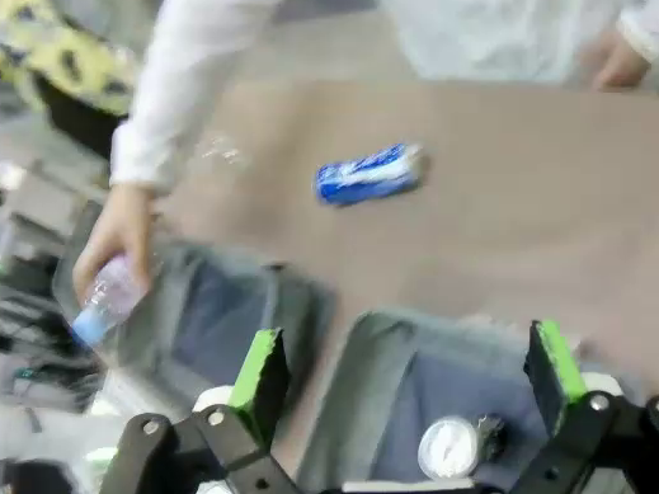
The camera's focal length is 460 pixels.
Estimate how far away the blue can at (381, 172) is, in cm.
58.8
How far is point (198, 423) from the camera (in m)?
0.094
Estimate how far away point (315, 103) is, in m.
0.714
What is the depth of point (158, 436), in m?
0.084
